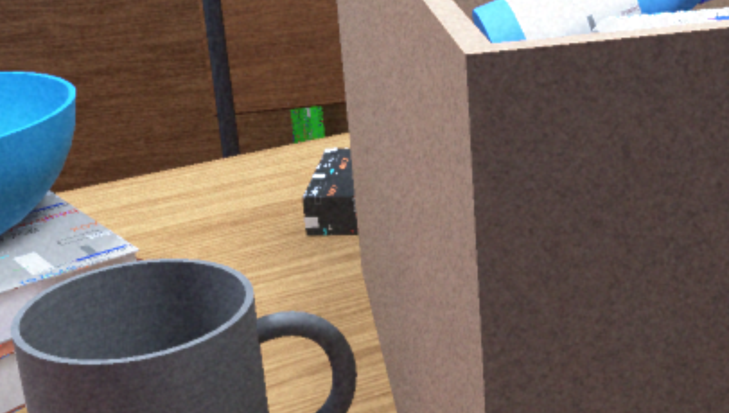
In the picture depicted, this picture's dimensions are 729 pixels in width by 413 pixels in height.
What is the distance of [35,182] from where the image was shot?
0.603m

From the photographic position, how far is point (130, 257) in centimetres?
60.4

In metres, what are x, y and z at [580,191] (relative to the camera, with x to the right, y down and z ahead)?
(0.045, -0.003, 0.253)

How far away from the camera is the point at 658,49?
24.4 centimetres

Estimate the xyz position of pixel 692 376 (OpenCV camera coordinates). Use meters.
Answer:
(0.074, 0.038, 0.272)

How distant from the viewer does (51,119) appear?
59.8cm

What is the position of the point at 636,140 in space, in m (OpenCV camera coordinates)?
(0.057, -0.014, 0.251)

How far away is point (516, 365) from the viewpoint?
0.873 feet

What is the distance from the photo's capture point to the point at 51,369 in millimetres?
434

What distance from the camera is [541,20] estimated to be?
546 millimetres

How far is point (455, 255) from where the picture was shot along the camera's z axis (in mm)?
290

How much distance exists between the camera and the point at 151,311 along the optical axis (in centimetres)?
51.7
